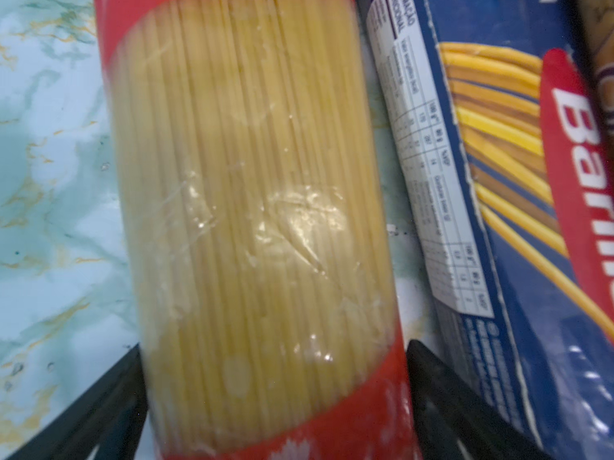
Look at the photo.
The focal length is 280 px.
**If the end effector should aim straight at the red bag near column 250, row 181, what in-plane move is needed in centimeters? Answer in JSON. Count right and up as positive.**
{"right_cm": -0.6, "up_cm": 5.8}

**Report the distance the red bag lies ahead of the fingertips along the gripper's heading. [centimeters] Answer in JSON.**
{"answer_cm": 0.6}

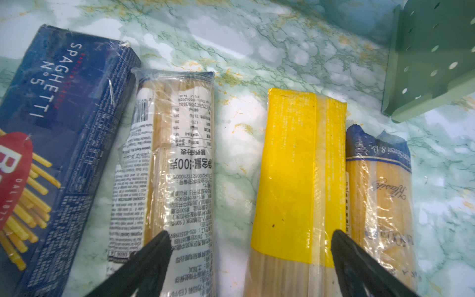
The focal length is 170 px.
**If the end effector should aim straight at the white printed label near column 174, row 167, what in-plane move is needed in centimeters? Answer in JSON. Count right and up as positive.**
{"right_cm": -5.7, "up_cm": 1.4}

**Report the distance the white printed label near column 174, row 167 lies ahead of the fingertips along the gripper's heading. [centimeters] Answer in JSON.**
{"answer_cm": 4.6}

